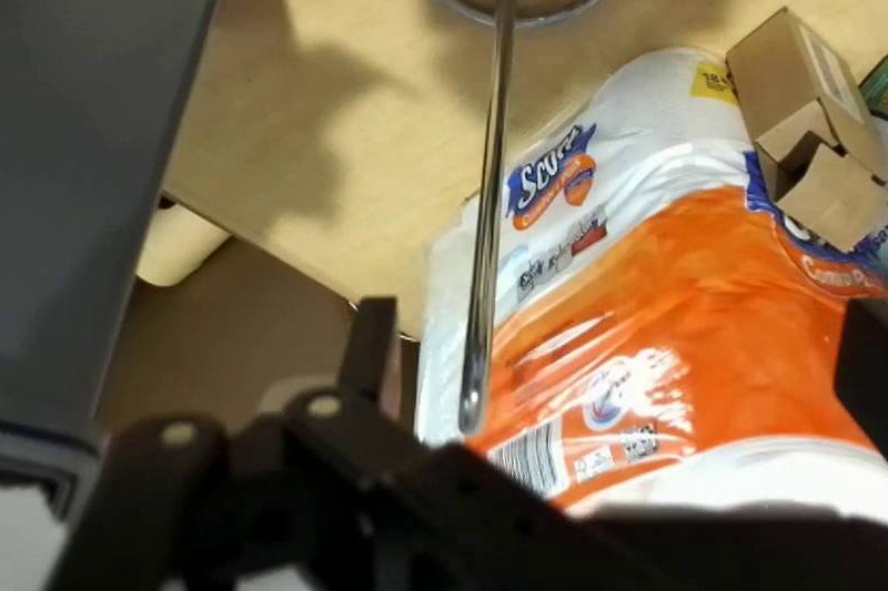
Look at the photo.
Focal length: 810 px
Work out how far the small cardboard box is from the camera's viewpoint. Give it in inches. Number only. 18.5
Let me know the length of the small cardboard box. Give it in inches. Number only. 5.9
